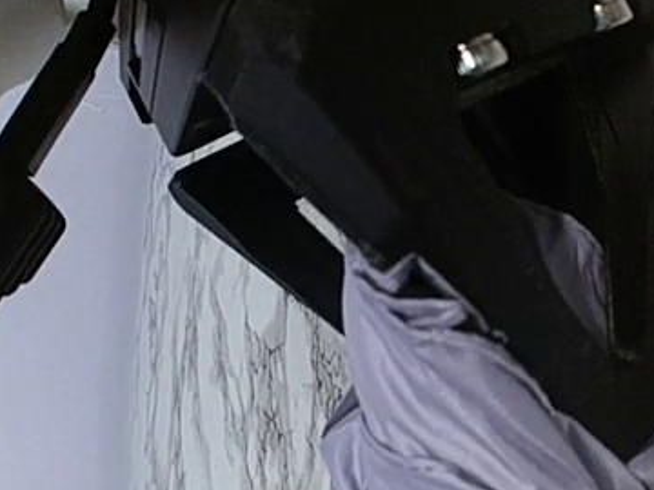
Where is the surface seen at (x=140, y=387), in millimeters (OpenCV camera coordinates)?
(-183, 134, 567)

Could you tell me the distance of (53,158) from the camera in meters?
0.69

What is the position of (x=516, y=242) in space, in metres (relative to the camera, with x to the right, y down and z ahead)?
(0.021, -0.001, 0.065)

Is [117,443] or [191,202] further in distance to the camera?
[117,443]

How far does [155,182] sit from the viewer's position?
0.67m

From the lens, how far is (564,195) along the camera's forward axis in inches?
3.52

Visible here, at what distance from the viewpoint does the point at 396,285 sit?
0.266 feet

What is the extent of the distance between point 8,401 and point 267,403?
44.3 centimetres

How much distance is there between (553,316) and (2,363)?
65.4 centimetres

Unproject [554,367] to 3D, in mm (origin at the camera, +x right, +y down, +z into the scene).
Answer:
(28, 15, 71)

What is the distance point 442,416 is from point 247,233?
61mm

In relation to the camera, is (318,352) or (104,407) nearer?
(318,352)

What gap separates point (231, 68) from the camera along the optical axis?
2.51 inches

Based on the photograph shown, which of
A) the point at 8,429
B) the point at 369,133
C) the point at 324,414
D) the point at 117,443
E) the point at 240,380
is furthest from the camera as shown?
the point at 117,443

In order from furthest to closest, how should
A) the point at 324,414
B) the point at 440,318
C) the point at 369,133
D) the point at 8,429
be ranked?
the point at 8,429 > the point at 324,414 > the point at 440,318 > the point at 369,133

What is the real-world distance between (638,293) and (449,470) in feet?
0.12

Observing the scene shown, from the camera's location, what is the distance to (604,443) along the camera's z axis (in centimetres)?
7.6

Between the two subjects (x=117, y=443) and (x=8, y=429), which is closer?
(x=8, y=429)

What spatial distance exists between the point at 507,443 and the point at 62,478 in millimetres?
628

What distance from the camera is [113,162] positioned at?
727mm

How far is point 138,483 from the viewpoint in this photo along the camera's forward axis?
1.749ft

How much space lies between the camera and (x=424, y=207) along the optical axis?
0.200 ft

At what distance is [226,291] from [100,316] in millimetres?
361
